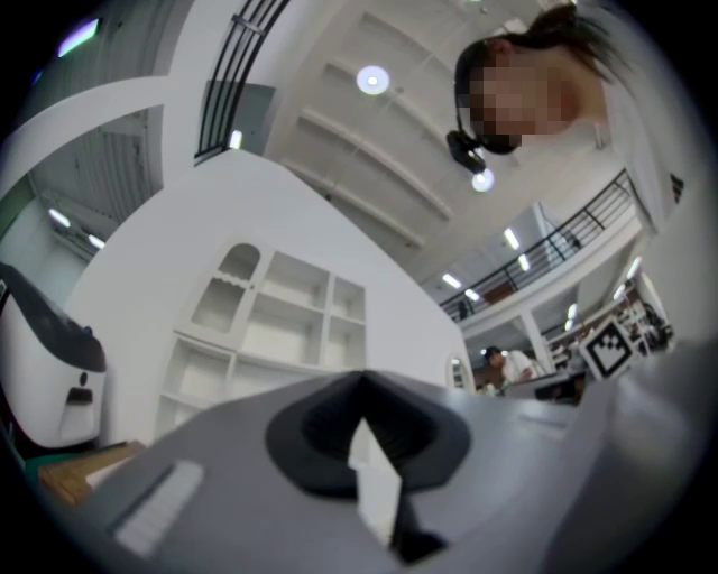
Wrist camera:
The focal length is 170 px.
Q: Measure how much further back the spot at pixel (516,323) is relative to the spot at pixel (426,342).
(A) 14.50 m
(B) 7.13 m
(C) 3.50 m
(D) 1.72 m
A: (D)
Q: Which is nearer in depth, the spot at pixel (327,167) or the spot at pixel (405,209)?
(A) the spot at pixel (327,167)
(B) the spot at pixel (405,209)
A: (A)
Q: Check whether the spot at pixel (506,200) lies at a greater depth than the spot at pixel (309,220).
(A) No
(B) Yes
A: (B)
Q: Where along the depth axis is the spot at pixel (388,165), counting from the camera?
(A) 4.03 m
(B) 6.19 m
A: (A)
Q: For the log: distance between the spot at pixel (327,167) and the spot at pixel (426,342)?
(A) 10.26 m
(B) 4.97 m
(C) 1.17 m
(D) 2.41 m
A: (B)
